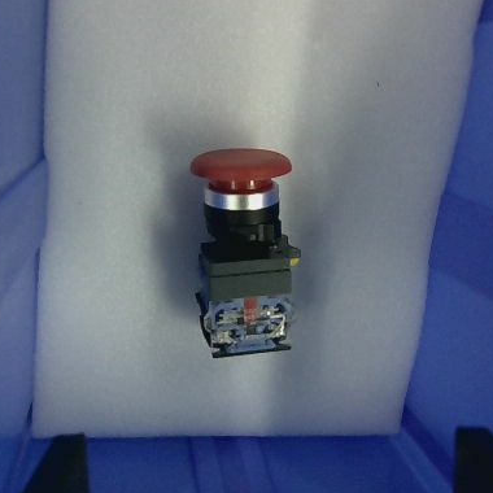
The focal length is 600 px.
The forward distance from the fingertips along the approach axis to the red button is 0.07 meters.
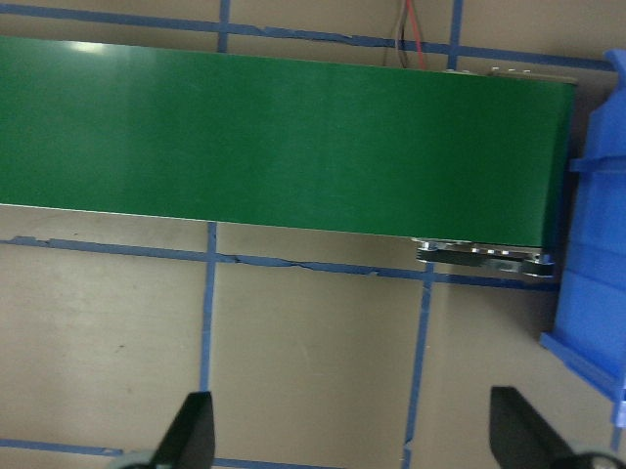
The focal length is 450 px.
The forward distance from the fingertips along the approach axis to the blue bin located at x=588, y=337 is 0.27 meters.
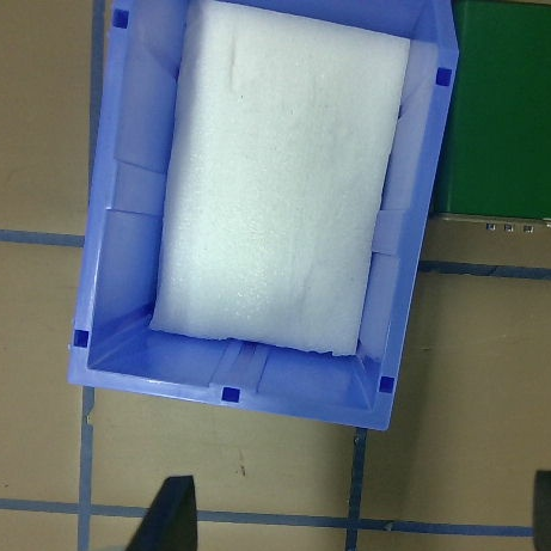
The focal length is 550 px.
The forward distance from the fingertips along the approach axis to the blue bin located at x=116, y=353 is 0.21 meters.
